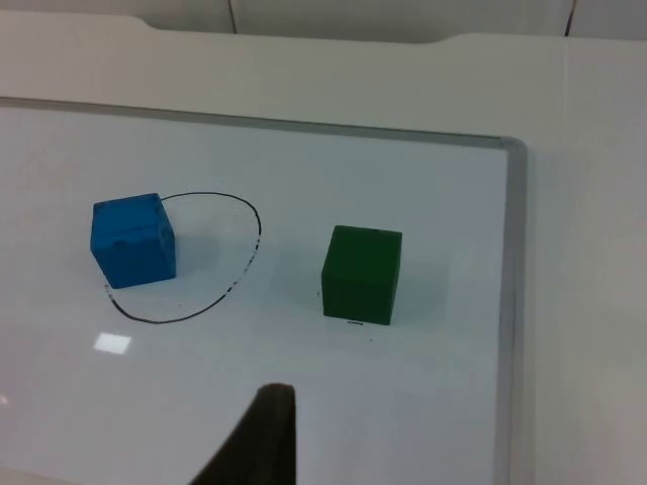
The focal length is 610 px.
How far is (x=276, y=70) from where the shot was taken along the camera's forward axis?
67.7 centimetres

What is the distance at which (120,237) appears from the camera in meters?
0.444

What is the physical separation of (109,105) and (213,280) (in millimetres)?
279

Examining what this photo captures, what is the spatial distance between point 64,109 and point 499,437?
53.3 centimetres

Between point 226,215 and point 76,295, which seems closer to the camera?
point 76,295

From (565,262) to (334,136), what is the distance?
0.790 feet

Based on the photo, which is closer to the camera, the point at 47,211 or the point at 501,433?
the point at 501,433

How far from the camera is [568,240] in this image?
0.486 metres

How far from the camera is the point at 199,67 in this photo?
68.9 cm

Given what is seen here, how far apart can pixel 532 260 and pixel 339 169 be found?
0.612ft

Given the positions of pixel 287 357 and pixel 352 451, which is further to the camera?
pixel 287 357

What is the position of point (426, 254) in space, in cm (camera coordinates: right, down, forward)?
(8.2, -0.5, 48.4)

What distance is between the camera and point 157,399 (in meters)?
0.415

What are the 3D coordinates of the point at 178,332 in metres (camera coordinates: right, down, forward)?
(-0.105, 0.053, 0.450)

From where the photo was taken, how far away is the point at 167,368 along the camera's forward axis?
43.1 cm

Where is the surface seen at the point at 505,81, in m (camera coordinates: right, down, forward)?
(0.188, -0.183, 0.635)

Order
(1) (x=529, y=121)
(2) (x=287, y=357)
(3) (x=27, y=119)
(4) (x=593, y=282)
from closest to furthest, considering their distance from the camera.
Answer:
(2) (x=287, y=357) → (4) (x=593, y=282) → (1) (x=529, y=121) → (3) (x=27, y=119)

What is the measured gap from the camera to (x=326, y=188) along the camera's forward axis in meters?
0.542

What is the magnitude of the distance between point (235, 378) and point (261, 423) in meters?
0.332

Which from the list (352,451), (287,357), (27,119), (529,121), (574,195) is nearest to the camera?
(352,451)

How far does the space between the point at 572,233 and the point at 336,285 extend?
206mm

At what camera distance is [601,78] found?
2.057ft

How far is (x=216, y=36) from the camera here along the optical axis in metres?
0.732
